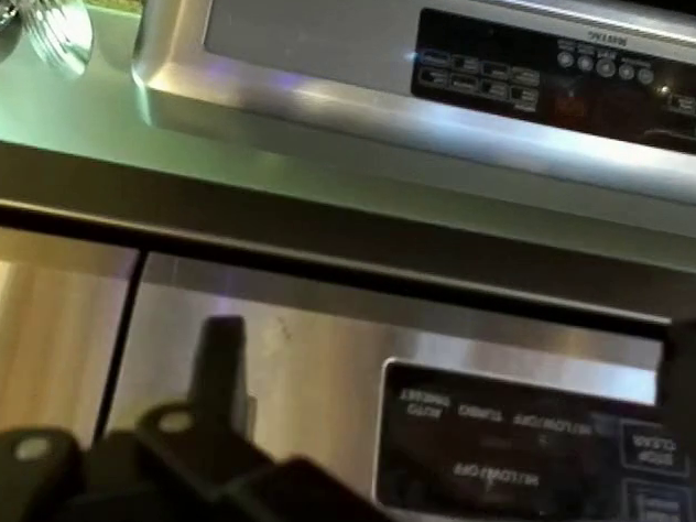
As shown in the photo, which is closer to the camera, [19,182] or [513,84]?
[19,182]

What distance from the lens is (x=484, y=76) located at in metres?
0.667

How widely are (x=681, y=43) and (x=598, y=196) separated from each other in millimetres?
152

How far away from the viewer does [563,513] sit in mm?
257

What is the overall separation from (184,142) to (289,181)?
0.335ft

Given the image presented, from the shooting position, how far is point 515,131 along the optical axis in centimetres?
65.9

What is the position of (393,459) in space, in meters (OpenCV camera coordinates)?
(0.014, 0.063, 0.253)

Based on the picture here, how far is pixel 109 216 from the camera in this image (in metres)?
0.280

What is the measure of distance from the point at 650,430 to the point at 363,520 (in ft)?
0.702

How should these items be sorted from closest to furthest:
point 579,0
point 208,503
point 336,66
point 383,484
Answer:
point 208,503, point 383,484, point 336,66, point 579,0

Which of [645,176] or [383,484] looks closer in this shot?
[383,484]

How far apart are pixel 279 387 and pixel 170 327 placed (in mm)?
40

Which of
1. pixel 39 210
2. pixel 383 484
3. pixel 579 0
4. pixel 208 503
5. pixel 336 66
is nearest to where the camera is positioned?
pixel 208 503

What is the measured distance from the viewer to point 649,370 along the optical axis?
0.289 m

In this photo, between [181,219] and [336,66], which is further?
[336,66]

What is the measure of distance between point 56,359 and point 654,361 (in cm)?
20.4

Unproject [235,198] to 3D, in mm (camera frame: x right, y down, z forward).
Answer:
(-43, -23, 304)

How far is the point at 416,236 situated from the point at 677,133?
465mm

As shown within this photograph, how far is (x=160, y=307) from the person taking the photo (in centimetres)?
26.1

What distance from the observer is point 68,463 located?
10.4cm

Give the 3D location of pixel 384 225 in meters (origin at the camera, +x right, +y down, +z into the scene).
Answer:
(0.014, -0.014, 0.310)

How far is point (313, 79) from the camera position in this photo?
25.20 inches

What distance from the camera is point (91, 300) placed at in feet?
0.844
